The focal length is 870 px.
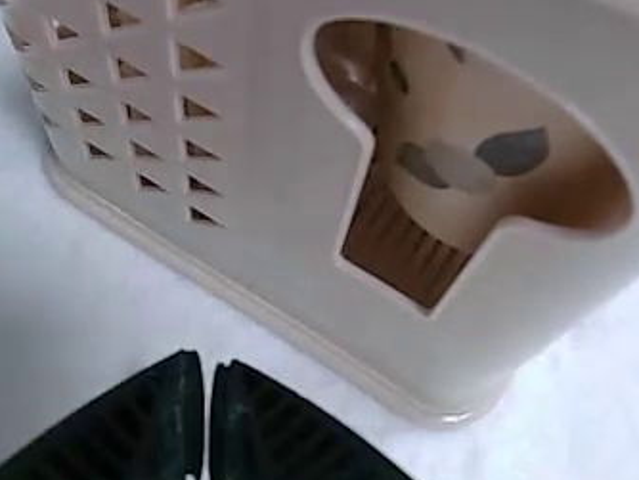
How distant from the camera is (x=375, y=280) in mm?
180

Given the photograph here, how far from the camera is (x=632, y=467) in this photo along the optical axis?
22.7 centimetres

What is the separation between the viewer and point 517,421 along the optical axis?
0.750ft

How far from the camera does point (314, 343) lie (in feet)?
0.733

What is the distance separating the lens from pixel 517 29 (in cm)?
10.1

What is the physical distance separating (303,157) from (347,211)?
0.014 m

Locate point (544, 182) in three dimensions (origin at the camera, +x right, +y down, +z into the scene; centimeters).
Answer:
(3.2, -0.8, 13.0)

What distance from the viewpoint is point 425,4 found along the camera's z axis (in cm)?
10.6

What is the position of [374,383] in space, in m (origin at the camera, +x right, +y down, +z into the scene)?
(0.014, 0.037, 0.223)

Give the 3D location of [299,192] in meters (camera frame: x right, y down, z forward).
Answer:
(-0.004, -0.009, 0.164)

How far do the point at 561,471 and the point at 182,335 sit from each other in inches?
4.01

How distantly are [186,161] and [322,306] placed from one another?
0.049 meters

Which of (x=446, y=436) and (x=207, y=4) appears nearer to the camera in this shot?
(x=207, y=4)

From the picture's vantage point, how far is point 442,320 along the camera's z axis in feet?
0.573

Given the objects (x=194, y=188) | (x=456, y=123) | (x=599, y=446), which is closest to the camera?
(x=456, y=123)

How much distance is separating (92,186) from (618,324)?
0.478ft

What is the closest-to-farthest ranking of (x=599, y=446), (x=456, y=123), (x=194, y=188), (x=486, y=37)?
(x=486, y=37), (x=456, y=123), (x=194, y=188), (x=599, y=446)

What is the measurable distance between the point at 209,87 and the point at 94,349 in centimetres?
9.9

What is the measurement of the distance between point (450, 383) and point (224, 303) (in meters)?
0.065

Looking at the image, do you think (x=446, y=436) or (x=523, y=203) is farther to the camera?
(x=446, y=436)

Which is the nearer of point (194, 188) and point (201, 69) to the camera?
point (201, 69)

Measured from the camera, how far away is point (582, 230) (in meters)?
0.128

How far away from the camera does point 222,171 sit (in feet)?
0.576
